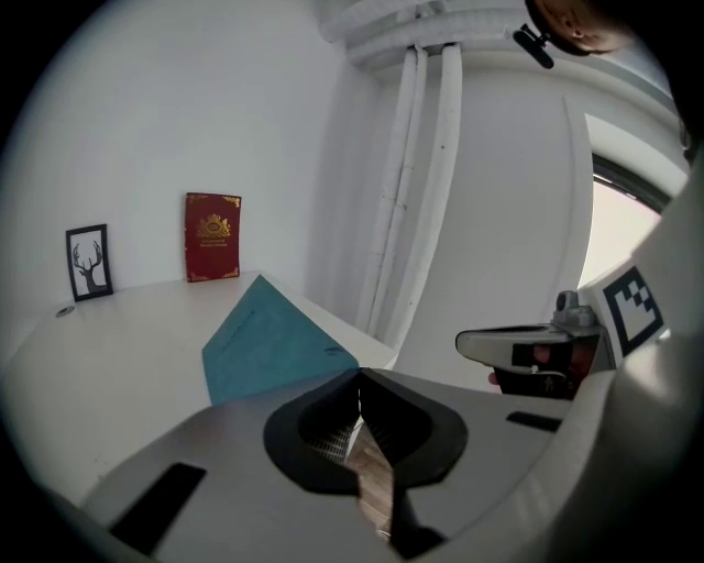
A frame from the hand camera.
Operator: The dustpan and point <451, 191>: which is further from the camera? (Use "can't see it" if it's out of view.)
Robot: can't see it
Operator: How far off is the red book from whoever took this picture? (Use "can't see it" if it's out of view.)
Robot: It's roughly 40.2 centimeters from the lens.
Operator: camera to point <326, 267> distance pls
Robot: It's 84.5 centimeters away.
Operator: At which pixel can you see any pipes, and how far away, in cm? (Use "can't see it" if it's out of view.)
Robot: <438, 189>, 46.5 centimeters
